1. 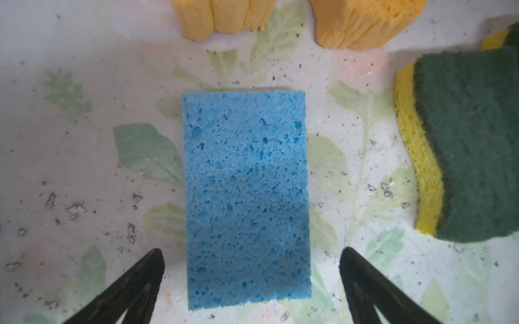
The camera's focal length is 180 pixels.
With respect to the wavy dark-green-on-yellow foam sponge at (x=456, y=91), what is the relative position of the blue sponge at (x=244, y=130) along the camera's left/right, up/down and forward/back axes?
Left by 12.9 cm, down by 2.1 cm and forward by 0.1 cm

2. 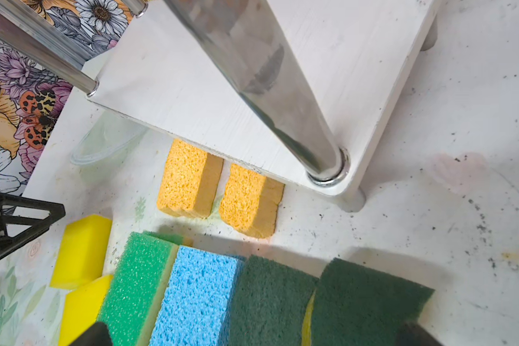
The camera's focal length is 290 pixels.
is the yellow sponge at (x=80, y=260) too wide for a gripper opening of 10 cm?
No

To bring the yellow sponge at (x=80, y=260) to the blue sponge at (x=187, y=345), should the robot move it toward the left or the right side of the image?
Right

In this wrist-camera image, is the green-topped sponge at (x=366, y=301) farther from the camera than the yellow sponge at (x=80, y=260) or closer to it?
Closer

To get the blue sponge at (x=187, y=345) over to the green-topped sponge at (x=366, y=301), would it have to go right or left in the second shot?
Right

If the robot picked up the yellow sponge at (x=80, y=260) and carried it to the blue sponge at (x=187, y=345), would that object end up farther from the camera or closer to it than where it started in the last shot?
Closer

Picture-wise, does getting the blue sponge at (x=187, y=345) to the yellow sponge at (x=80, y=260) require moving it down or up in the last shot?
Up

